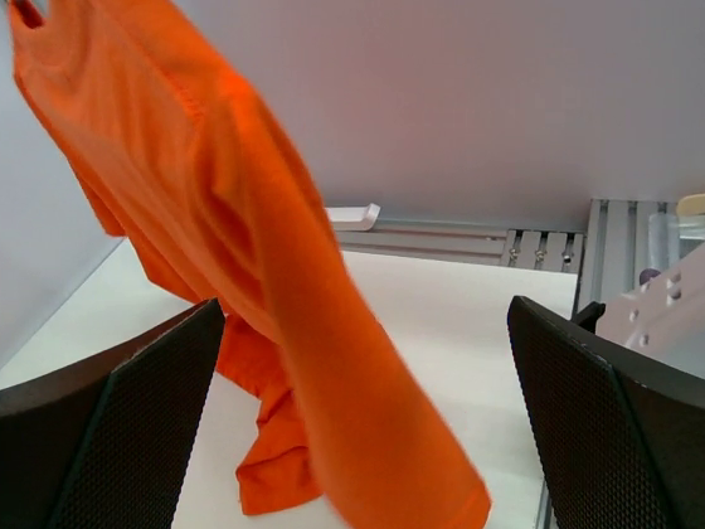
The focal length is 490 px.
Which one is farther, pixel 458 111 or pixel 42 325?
pixel 42 325

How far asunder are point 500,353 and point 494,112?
25.9 centimetres

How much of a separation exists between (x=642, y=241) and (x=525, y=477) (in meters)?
0.280

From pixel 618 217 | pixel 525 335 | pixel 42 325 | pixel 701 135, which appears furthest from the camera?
pixel 42 325

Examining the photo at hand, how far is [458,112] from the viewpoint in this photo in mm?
548

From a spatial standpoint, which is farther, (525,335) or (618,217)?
(618,217)

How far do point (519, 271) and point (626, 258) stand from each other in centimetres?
10.7

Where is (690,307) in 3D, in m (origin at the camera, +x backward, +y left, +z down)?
(-0.212, -0.150, 0.019)

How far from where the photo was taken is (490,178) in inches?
23.36

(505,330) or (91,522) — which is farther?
(505,330)

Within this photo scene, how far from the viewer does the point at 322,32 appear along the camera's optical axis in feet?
1.770

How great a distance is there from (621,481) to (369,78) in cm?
53.7

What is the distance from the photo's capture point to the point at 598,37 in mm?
435

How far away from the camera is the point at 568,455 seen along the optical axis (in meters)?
0.110

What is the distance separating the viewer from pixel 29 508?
0.071m

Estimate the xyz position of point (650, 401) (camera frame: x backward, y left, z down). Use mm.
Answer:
(-77, -48, 22)

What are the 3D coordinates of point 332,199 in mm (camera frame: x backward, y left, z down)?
(-734, 29, -97)

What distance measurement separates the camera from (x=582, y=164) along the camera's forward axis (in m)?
0.535

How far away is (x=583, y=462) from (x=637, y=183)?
51.5cm

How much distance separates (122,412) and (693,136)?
21.76 inches

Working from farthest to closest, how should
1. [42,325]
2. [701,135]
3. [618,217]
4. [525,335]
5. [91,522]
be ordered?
[42,325] > [618,217] > [701,135] > [525,335] > [91,522]

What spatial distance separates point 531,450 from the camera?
400 mm

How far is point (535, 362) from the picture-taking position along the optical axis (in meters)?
0.130
